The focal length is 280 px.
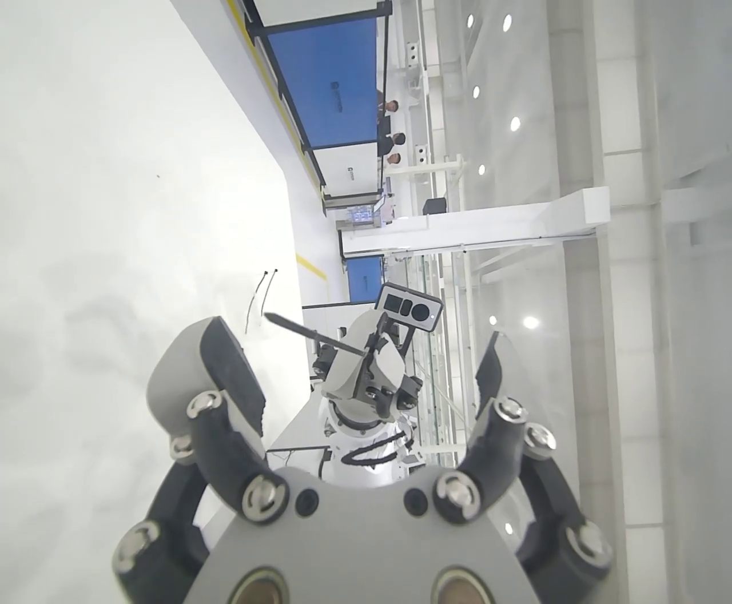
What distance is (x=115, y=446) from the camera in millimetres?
193

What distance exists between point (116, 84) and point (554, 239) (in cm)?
341.0

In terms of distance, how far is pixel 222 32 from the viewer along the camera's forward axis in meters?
1.272

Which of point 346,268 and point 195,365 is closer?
point 195,365

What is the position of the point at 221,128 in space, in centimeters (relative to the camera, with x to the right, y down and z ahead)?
(-20.0, -27.7, 37.5)

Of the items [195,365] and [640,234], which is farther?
[640,234]

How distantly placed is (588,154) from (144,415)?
12.334 feet

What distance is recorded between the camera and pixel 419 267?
4808 mm

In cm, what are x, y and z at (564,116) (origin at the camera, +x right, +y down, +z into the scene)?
(218.7, -213.9, 266.1)

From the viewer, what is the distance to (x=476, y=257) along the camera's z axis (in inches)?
171.10

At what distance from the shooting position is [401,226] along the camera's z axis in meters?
3.121

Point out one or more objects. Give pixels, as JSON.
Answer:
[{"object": "thin dark zip tie", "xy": [266, 292]}]

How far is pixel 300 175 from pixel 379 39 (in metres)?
1.191

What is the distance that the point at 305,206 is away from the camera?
2.667 m

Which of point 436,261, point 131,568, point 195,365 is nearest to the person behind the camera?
point 131,568

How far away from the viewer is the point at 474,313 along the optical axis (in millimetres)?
4622

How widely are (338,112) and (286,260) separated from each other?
2.161 m

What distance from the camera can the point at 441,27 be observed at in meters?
3.935
